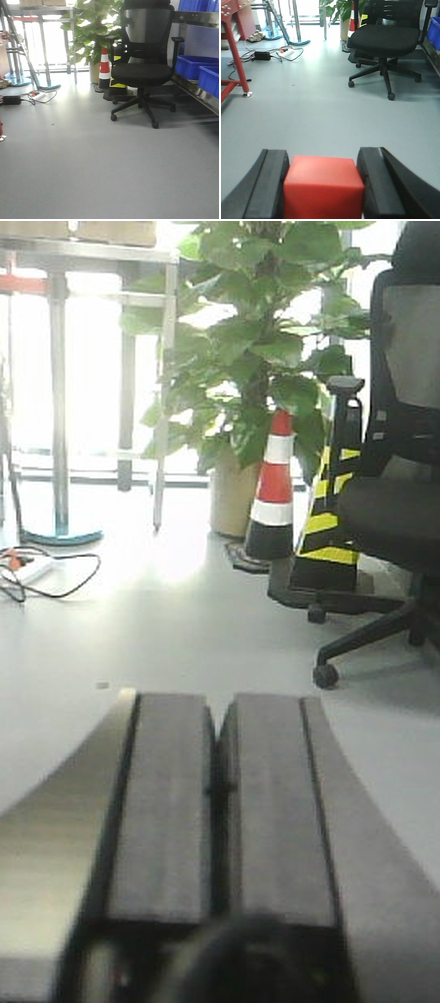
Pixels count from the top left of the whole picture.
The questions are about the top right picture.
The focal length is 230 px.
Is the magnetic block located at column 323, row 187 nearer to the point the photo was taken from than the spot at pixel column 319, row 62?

yes

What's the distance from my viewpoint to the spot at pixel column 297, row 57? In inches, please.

98.2 inches

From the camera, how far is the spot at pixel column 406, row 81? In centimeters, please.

202.8 centimeters

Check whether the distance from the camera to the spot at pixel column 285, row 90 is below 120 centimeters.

no

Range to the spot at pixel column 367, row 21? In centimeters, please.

200.7 centimeters

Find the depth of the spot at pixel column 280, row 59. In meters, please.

2.466 meters

